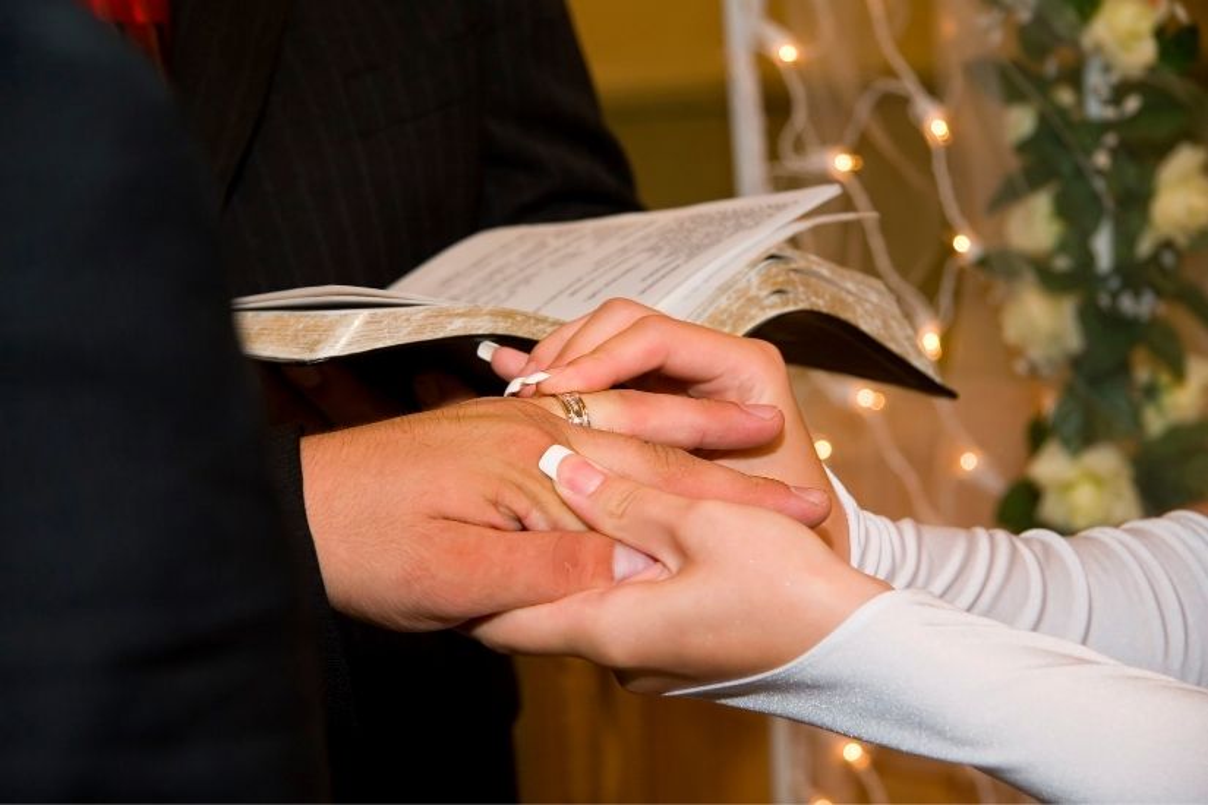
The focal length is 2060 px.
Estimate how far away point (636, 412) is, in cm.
73.3
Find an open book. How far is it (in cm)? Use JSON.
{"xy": [604, 267], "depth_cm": 82.2}
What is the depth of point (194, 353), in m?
0.439
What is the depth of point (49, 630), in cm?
43.5
